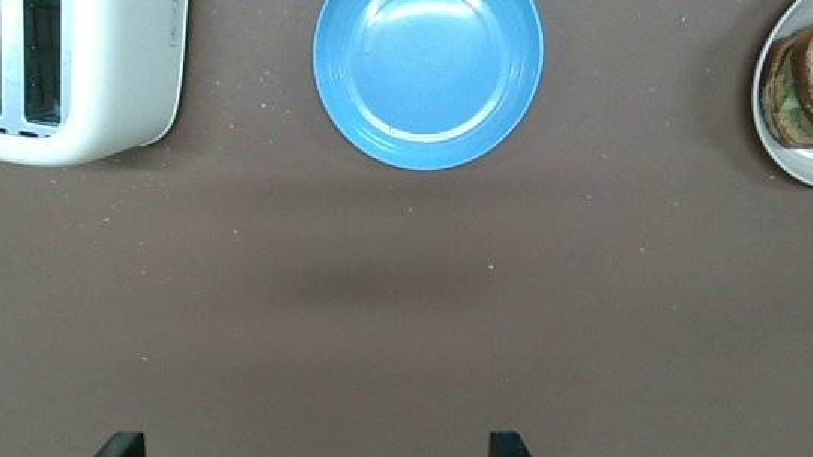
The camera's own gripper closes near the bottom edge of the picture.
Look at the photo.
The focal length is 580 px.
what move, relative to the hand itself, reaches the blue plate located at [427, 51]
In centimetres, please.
right: 7.3 centimetres / up: 18.5 centimetres / forward: 37.3 centimetres
